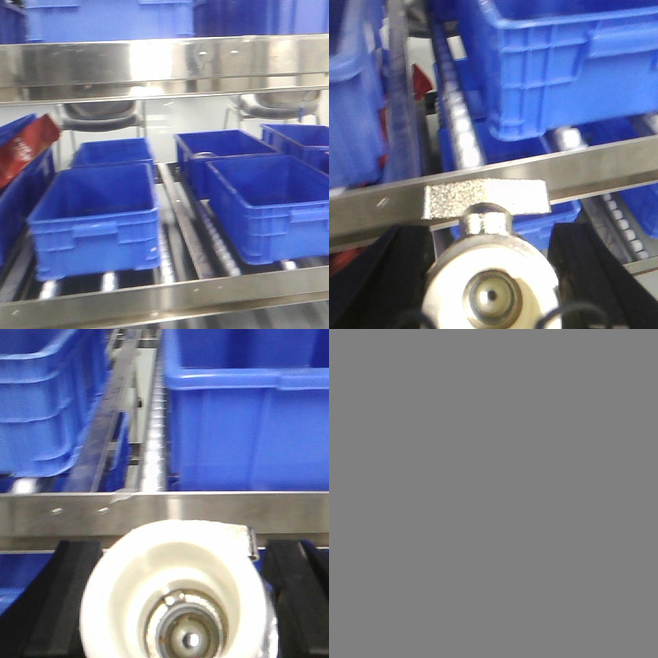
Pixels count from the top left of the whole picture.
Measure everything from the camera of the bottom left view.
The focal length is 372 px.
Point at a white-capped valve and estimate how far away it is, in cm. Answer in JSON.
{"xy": [167, 587], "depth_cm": 11.0}
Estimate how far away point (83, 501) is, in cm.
46.2
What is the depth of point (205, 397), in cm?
40.0
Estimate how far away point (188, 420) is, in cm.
42.0
